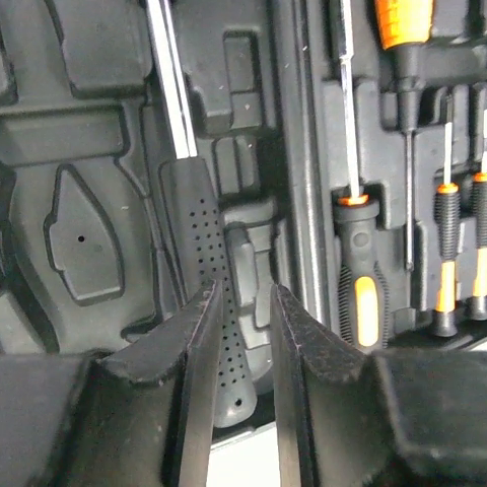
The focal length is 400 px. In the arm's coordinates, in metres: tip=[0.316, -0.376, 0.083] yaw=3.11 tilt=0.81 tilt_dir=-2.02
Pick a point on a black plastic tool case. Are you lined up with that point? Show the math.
Black plastic tool case: at (48, 144)
Going straight down, the gripper lands at: (214, 270)
Error right in the image ~ -0.066 m
Error up in the image ~ 0.054 m
Image right, in the arm's axes = (cos(yaw), sin(yaw)) = (cos(3.11), sin(3.11)) = (-1.000, 0.032)
Image up, in the arm's axes = (-sin(yaw), cos(yaw)) = (-0.032, -1.000)
Move = error right * image right + error up * image up = -0.066 * (-1.000, 0.032) + 0.054 * (-0.032, -1.000) = (0.064, -0.056) m
New position = tip + move = (0.316, -0.376) + (0.064, -0.056) = (0.380, -0.432) m
Distance to move = sqrt(0.064**2 + (-0.056)**2) = 0.085 m
Lined up (within 0.02 m)? 0.085 >= 0.02, so no
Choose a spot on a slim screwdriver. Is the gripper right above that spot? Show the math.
Slim screwdriver: at (363, 288)
Going straight down, the gripper lands at: (214, 270)
Error right in the image ~ 0.078 m
Error up in the image ~ -0.015 m
Image right, in the arm's axes = (cos(yaw), sin(yaw)) = (cos(3.11), sin(3.11)) = (-1.000, 0.032)
Image up, in the arm's axes = (-sin(yaw), cos(yaw)) = (-0.032, -1.000)
Move = error right * image right + error up * image up = 0.078 * (-1.000, 0.032) + (-0.015) * (-0.032, -1.000) = (-0.078, 0.017) m
New position = tip + move = (0.316, -0.376) + (-0.078, 0.017) = (0.238, -0.359) m
Distance to move = sqrt((-0.078)**2 + 0.017**2) = 0.080 m
Lined up (within 0.02 m)? 0.080 >= 0.02, so no
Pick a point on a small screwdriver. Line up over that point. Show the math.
Small screwdriver: at (446, 208)
Going straight down, the gripper lands at: (214, 270)
Error right in the image ~ 0.137 m
Error up in the image ~ 0.026 m
Image right, in the arm's axes = (cos(yaw), sin(yaw)) = (cos(3.11), sin(3.11)) = (-1.000, 0.032)
Image up, in the arm's axes = (-sin(yaw), cos(yaw)) = (-0.032, -1.000)
Move = error right * image right + error up * image up = 0.137 * (-1.000, 0.032) + 0.026 * (-0.032, -1.000) = (-0.138, -0.022) m
New position = tip + move = (0.316, -0.376) + (-0.138, -0.022) = (0.178, -0.398) m
Distance to move = sqrt((-0.138)**2 + (-0.022)**2) = 0.140 m
Lined up already (within 0.02 m)? 0.140 >= 0.02, so no
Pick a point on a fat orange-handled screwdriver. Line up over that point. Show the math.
Fat orange-handled screwdriver: at (404, 19)
Going straight down, the gripper lands at: (214, 270)
Error right in the image ~ 0.092 m
Error up in the image ~ 0.118 m
Image right, in the arm's axes = (cos(yaw), sin(yaw)) = (cos(3.11), sin(3.11)) = (-1.000, 0.032)
Image up, in the arm's axes = (-sin(yaw), cos(yaw)) = (-0.032, -1.000)
Move = error right * image right + error up * image up = 0.092 * (-1.000, 0.032) + 0.118 * (-0.032, -1.000) = (-0.096, -0.115) m
New position = tip + move = (0.316, -0.376) + (-0.096, -0.115) = (0.220, -0.491) m
Distance to move = sqrt((-0.096)**2 + (-0.115)**2) = 0.150 m
Lined up already (within 0.02 m)? 0.150 >= 0.02, so no
